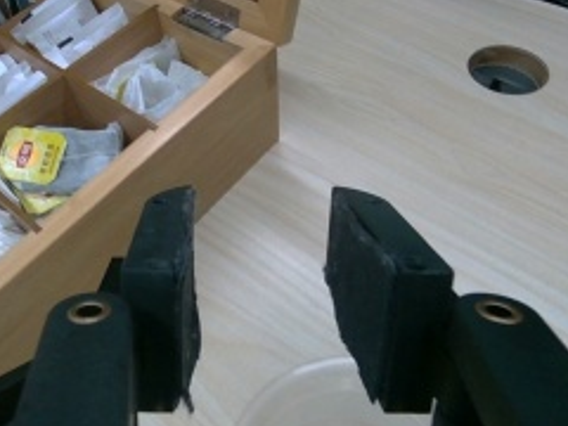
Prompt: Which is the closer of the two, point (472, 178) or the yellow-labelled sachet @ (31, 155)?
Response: the yellow-labelled sachet @ (31, 155)

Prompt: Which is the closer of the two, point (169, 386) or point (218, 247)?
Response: point (169, 386)

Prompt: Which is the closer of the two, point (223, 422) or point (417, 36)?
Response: point (223, 422)

